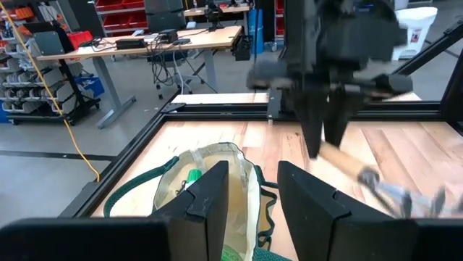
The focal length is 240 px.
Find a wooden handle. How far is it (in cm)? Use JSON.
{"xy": [349, 165], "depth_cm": 21.4}
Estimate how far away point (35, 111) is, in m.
2.63
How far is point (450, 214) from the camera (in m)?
0.35
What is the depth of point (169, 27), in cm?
282.8
